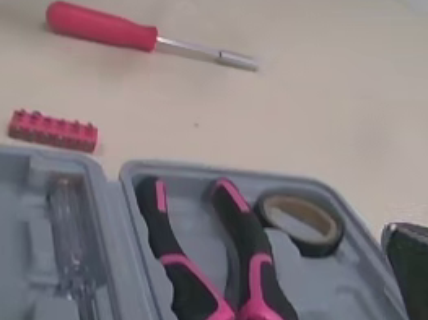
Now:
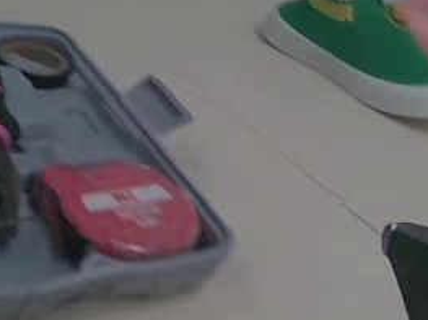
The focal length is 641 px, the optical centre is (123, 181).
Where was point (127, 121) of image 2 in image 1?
hidden
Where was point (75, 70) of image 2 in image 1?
[346, 238]
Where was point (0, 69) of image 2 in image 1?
[269, 233]
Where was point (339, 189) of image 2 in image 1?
out of view
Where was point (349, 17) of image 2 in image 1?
out of view
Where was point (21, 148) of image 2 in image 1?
out of view
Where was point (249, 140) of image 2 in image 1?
out of view
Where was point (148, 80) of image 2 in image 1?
out of view
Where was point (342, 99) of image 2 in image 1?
out of view
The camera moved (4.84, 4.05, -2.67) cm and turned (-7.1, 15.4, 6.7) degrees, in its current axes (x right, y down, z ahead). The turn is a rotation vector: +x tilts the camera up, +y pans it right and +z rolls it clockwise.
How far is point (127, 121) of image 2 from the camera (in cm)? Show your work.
Match in image 1: hidden, so can't triangulate
Depth by eye: about 32.0 cm
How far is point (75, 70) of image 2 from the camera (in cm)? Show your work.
Match in image 1: (346, 238)
Lens distortion: small
With the camera's turn undone = (346, 238) rotated by (7.1, -15.4, -6.7) degrees = (166, 142)
Parallax in x = 166 - 75 = 91 px
Pixels from centre = 166 - 123 = 43 px
Depth = (focal length * move right - pixels from centre * move ahead) / parallax = (641 * 4.84 - 43 * (-2.67)) / 91 = (3102.44 - (-114.81)) / 91 = 3217.25 / 91 = 35.4 cm
